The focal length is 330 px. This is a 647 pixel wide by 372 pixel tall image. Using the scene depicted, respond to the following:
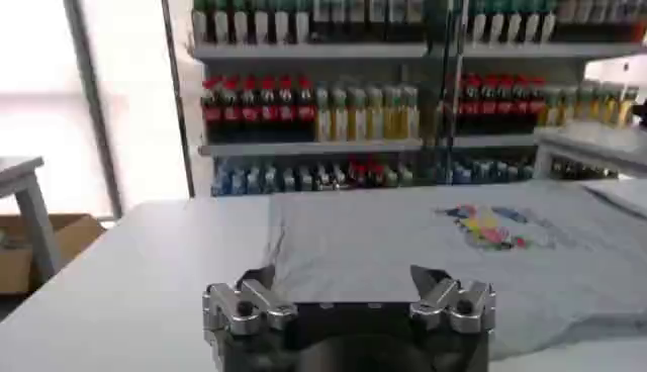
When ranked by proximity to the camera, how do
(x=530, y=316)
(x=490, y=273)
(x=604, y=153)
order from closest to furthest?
(x=530, y=316), (x=490, y=273), (x=604, y=153)

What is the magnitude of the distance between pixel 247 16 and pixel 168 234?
100.9cm

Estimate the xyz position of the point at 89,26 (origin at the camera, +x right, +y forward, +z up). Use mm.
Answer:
(-1175, 1653, 817)

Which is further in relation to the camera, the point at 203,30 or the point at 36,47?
the point at 36,47

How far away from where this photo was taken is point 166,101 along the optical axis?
1811 mm

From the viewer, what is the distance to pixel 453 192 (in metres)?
0.601

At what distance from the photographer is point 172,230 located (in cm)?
47.1

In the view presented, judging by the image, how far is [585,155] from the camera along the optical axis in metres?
1.060

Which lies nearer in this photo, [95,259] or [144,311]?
[144,311]

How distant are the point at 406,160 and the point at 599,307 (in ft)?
4.103

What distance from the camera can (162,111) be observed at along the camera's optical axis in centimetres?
182.7

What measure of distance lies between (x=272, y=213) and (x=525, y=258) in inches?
13.73

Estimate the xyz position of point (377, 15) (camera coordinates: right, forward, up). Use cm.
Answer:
(20.0, 125.2, 65.8)

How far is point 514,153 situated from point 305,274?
1.582 meters

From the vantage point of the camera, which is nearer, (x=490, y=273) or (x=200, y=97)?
(x=490, y=273)

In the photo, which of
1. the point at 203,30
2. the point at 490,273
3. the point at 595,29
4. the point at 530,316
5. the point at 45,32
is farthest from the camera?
the point at 45,32

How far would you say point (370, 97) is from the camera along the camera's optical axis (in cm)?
132.6

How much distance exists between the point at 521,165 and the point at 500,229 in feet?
4.052

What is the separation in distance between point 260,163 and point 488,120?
1009 millimetres

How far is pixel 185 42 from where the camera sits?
3.942 ft

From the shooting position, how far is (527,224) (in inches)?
18.91

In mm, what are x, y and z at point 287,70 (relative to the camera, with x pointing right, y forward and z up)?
(-168, 1511, 544)

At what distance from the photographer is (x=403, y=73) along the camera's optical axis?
5.323ft
